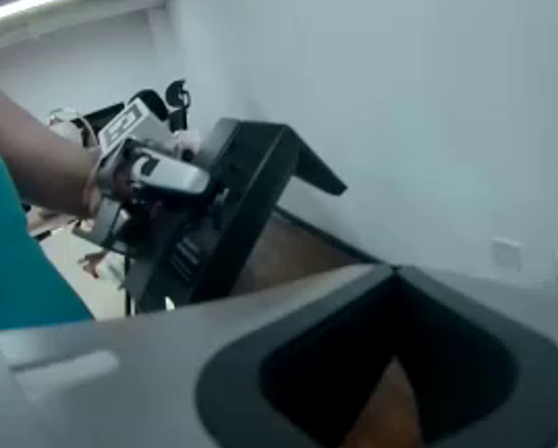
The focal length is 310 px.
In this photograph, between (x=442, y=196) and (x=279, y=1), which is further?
(x=279, y=1)

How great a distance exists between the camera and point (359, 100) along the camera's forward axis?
952 millimetres

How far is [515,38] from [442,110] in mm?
277

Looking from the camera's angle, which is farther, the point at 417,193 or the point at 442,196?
the point at 417,193

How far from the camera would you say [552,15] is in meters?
0.313

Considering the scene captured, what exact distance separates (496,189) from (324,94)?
74.1 centimetres

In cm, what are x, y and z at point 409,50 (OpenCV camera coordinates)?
(31.4, -43.2, 65.8)

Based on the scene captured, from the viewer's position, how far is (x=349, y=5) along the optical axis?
0.762 metres

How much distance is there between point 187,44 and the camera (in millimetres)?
2948

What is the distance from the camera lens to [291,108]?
143.7 centimetres

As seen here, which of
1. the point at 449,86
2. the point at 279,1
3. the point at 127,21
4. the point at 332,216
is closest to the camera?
the point at 449,86

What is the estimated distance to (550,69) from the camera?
14.76 inches

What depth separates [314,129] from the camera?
1334mm

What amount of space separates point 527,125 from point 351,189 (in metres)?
0.841

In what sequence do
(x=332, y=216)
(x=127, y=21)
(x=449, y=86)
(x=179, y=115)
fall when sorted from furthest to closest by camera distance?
(x=127, y=21) > (x=179, y=115) > (x=332, y=216) > (x=449, y=86)

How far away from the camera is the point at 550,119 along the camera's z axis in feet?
1.408

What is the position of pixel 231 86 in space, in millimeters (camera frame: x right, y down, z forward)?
(-376, -933, 2131)

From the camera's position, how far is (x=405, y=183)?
3.139 ft

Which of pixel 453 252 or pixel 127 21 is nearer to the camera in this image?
pixel 453 252

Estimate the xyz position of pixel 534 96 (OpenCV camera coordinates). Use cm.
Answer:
(48.8, -22.6, 43.5)

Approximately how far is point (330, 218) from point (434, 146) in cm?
92.3

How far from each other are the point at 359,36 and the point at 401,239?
759 millimetres

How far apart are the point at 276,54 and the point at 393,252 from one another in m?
1.016
